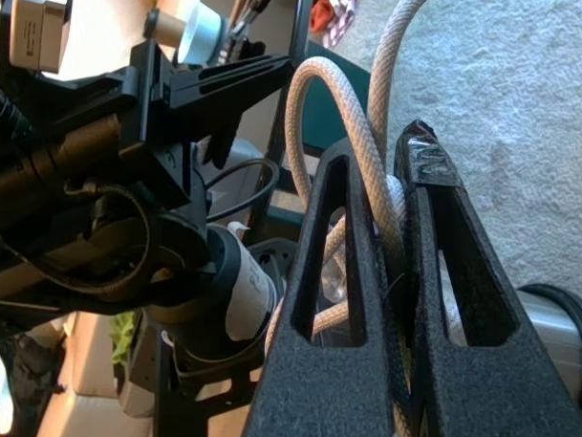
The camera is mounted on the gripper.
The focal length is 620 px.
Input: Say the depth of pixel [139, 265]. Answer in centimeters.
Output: 39.8 cm.
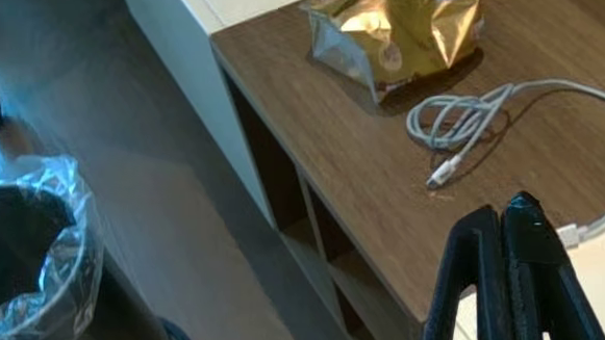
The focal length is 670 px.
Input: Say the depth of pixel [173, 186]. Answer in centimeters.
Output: 114.4 cm.
